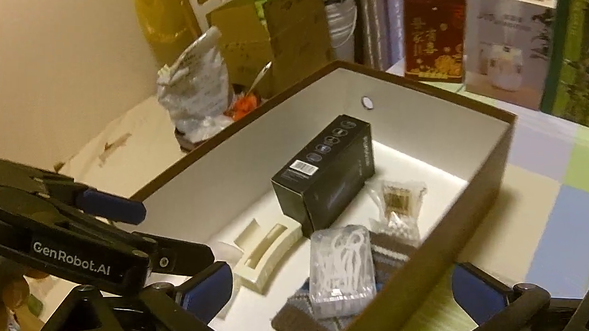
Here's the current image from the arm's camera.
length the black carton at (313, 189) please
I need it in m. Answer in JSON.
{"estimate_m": 0.131}

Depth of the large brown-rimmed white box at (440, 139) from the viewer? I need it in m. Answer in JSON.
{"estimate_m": 0.397}

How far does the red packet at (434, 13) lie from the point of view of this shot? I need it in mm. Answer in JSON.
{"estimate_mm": 496}

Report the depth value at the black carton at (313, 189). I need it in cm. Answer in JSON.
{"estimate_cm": 33.7}

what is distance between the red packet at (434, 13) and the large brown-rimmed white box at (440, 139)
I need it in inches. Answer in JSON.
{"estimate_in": 9.5}

